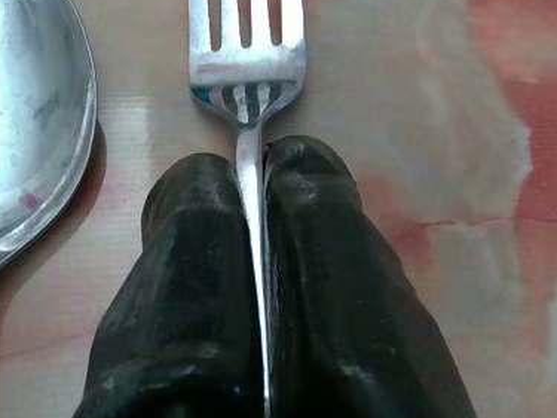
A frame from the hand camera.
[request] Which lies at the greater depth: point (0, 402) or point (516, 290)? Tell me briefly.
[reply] Point (516, 290) is further away.
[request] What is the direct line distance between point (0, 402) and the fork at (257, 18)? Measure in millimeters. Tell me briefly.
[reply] Approximately 89mm.
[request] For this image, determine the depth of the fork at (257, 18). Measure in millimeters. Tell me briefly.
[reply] Somewhere near 128mm.
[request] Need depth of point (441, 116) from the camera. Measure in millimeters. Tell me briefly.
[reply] I'd say 125mm.
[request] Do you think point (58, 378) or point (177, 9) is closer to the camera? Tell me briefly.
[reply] I'd say point (58, 378).
